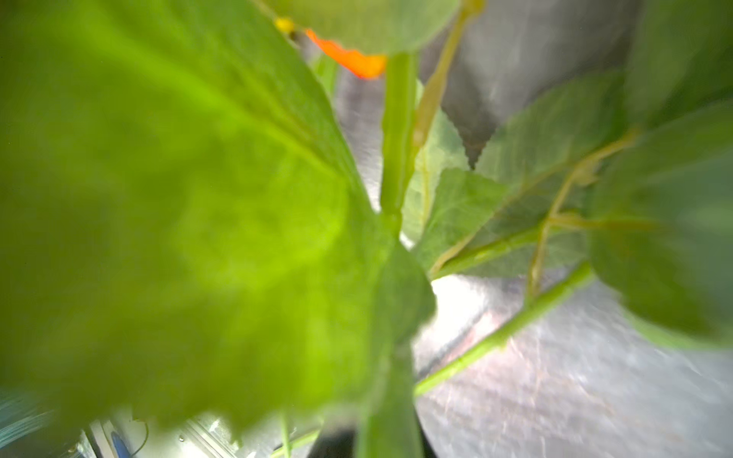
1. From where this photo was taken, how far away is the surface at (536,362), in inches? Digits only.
4.3
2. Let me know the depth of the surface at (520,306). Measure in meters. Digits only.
0.104
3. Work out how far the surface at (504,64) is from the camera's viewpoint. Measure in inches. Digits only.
3.2
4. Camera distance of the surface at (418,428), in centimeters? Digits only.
6.4
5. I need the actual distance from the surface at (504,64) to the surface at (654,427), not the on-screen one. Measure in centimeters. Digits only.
13.6
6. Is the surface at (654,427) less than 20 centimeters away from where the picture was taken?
Yes.
